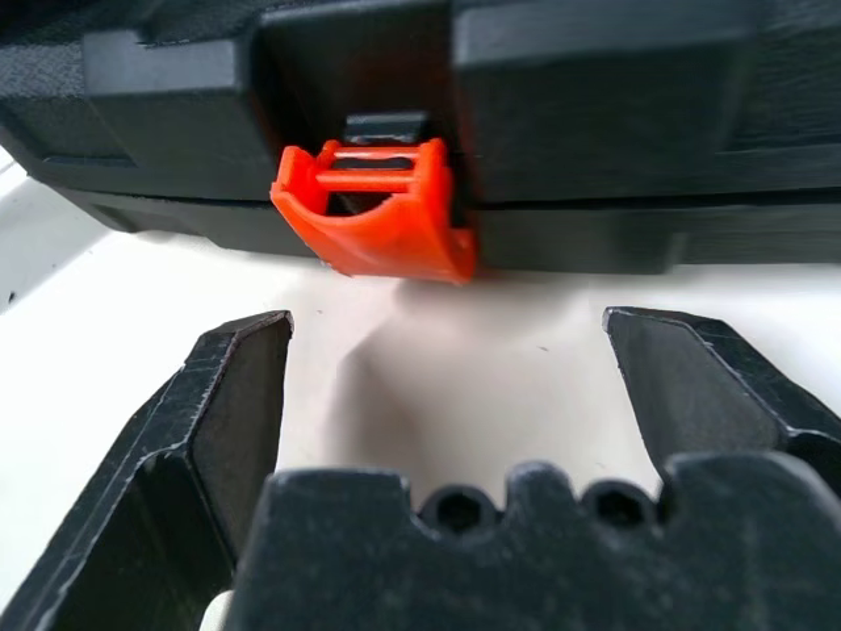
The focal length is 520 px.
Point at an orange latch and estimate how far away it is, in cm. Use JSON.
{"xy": [375, 212], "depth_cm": 7.8}
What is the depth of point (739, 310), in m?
0.102
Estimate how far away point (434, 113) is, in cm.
8.2
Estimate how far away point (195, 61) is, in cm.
8.0
